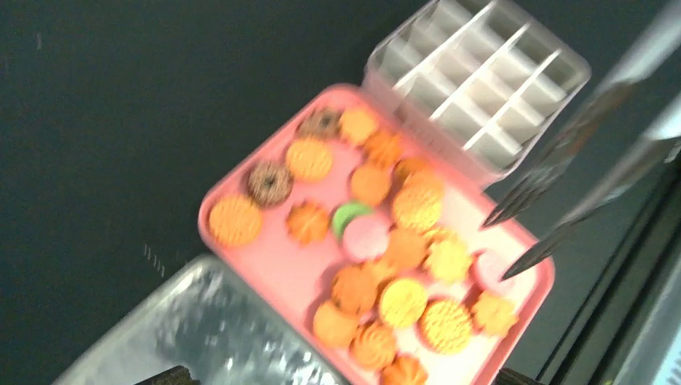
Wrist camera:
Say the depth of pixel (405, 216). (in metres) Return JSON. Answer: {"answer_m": 0.338}
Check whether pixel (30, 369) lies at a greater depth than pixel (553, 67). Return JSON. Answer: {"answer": false}
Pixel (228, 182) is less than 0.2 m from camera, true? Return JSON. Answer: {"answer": false}
